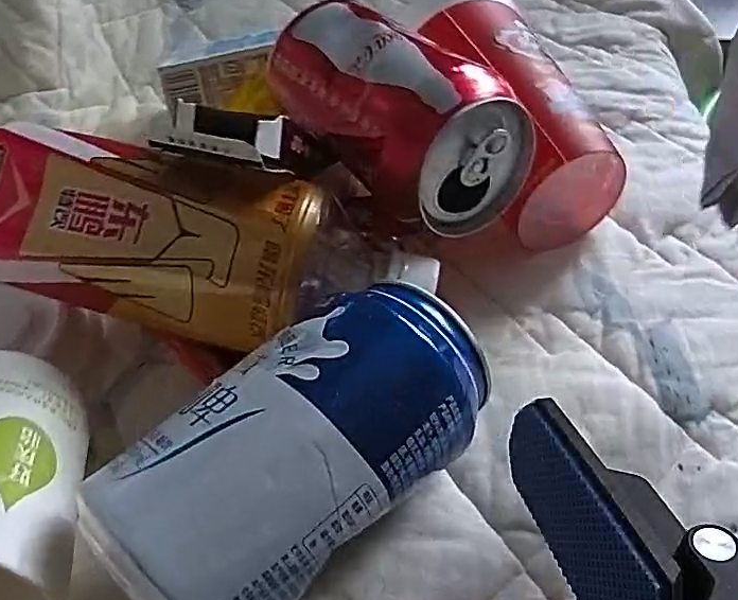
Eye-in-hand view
**Could you estimate how far the white paper cup at x=14, y=512 is from the camera? I need it in inches. A rough figure will do. Digits only.**
6

**Ranking the spot at x=726, y=424 and the blue-and-white can at x=297, y=470 by distance from the camera, which comes out farther?**
spot at x=726, y=424

**Say which is nearer to the lens: the spot at x=388, y=474 or the spot at x=409, y=212.**
spot at x=388, y=474

**camera to the red cola can at x=403, y=120 distance pls
I need it in inches. A rough figure will do. Digits only.**
8

**With the spot at x=182, y=442 as zero, what's the depth of the spot at x=561, y=324? I need it in inches. A rough figure will do. Digits only.**
4

**What's the depth to the gold-and-red can at x=136, y=236? I need it in inches. A rough figure will do. Digits only.**
8

**distance camera the spot at x=32, y=276
I need it in inches. A rough figure will do. Digits only.**
8

**the depth at the spot at x=58, y=294? I need it in inches. A rough figure will do. Digits only.**
9

